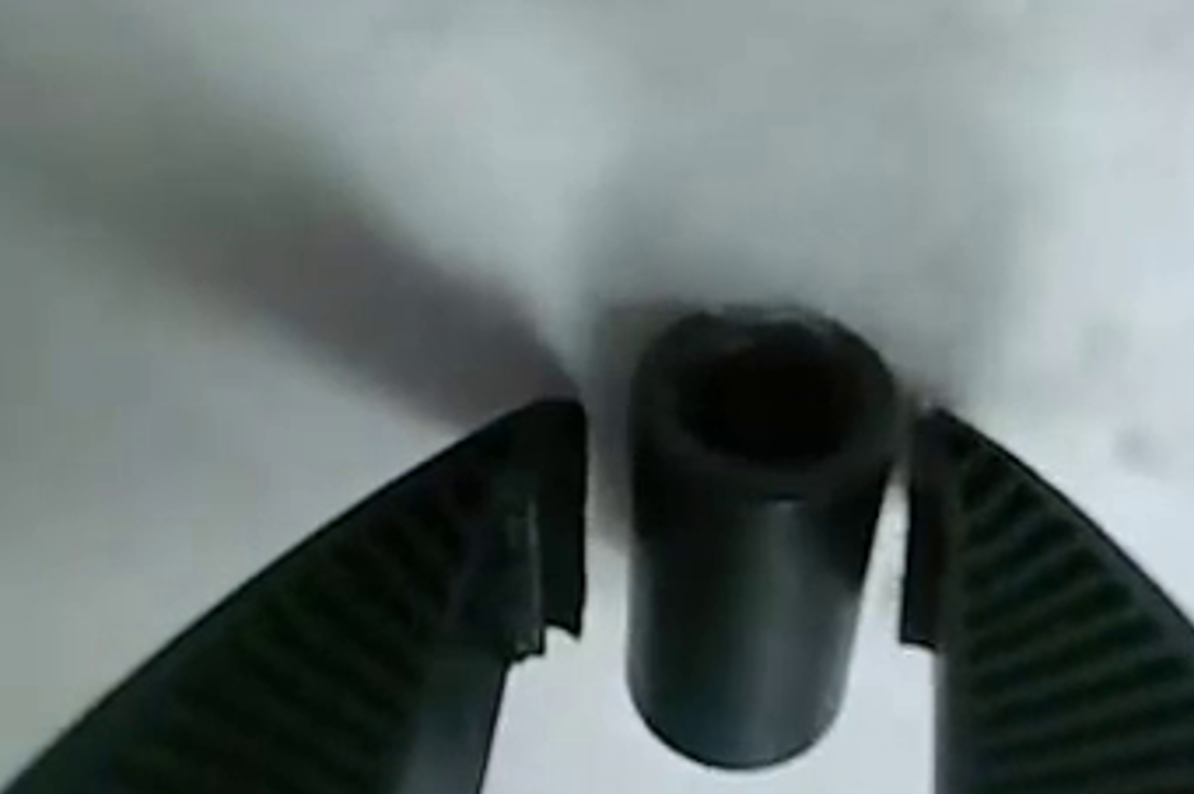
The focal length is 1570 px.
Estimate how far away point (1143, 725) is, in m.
0.095
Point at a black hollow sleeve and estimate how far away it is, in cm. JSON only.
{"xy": [768, 414], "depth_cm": 13.2}
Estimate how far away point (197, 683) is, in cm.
9.8
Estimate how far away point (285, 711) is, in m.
0.095
